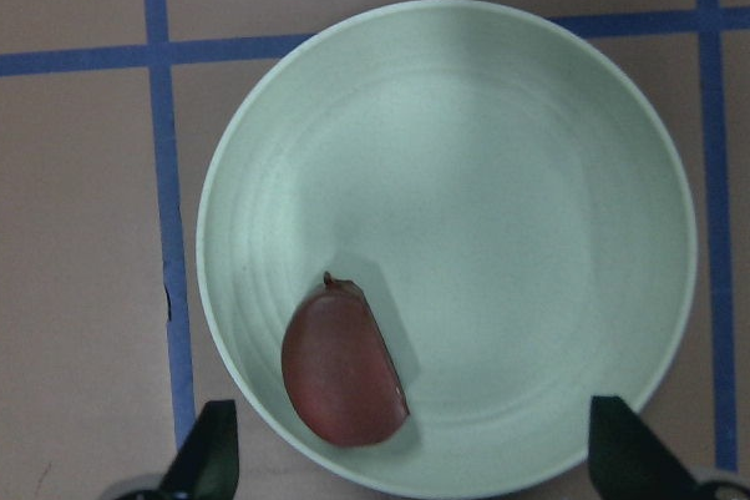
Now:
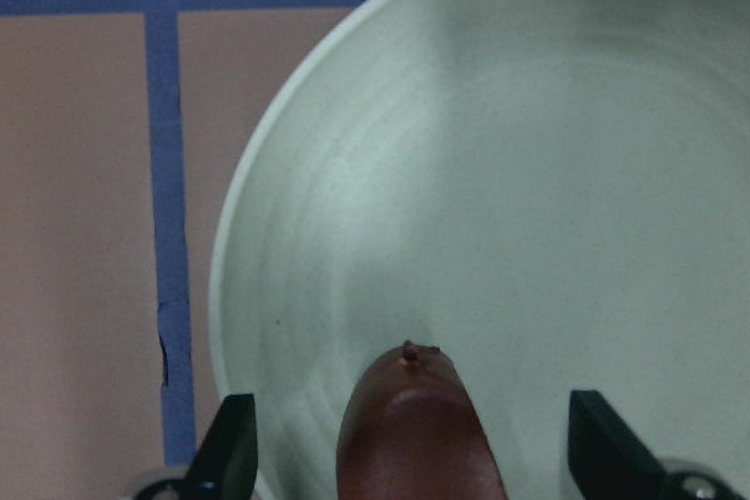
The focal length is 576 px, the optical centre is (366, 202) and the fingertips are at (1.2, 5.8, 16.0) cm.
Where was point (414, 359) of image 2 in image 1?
[331, 285]
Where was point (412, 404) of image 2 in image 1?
[331, 318]
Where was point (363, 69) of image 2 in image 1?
[292, 95]
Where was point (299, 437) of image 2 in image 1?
[260, 346]
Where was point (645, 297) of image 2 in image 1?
[489, 240]
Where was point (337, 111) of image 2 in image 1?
[276, 124]
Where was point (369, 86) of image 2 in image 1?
[297, 107]
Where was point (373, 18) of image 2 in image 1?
[296, 61]
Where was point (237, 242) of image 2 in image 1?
[213, 214]
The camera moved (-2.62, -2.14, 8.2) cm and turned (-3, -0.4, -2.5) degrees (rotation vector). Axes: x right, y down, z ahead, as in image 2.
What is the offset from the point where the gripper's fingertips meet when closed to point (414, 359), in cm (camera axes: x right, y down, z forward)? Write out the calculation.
In image 1: (331, 285)
Lens distortion: small
With the camera's turn undone = (331, 285) rotated by (3, 0.4, 2.5) degrees = (332, 253)
Shift in y = 253 − 359 = -106 px
Pixels from centre = 253 − 202 = 51 px
Depth = (focal length × move down − pixels from centre × move ahead) / shift = (576 × (-2.14) − 51 × 8.2) / (-106) = (-1232.64 − 418.2) / (-106) = -1650.84 / (-106) = 15.6 cm
Right of the camera = (x − centre x) × depth / focal length = (414 − 366) × 15.6 / 576 = 1.3 cm
Down from the camera = (y − centre y) × depth / focal length = (359 − 202) × 15.6 / 576 = 4.3 cm
Offset = (right, down, depth) − fingertips = (1.3, 4.3, 15.6) − (1.2, 5.8, 16.0) = (0.1, -1.5, -0.4) cm
Between the fingers? maybe
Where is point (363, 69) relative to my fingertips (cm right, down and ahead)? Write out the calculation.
In image 1: (292, 95)
Lens distortion: small
With the camera's turn undone = (292, 95) rotated by (3, 0.4, 2.5) degrees = (301, 60)
Shift in x = 301 − 363 = -62 px
Pixels from centre = 301 − 366 = -65 px
Depth = (focal length × move right − pixels from centre × move ahead) / shift = (576 × (-2.62) − (-65) × 8.2) / (-62) = (-1509.12 − (-533)) / (-62) = -976.12 / (-62) = 15.7 cm
Right of the camera = (x − centre x) × depth / focal length = (363 − 366) × 15.7 / 576 = -0.1 cm
Down from the camera = (y − centre y) × depth / focal length = (69 − 202) × 15.7 / 576 = -3.6 cm
Offset = (right, down, depth) − fingertips = (-0.1, -3.6, 15.7) − (1.2, 5.8, 16.0) = (-1.3, -9.4, -0.3) cm
Between the fingers? no
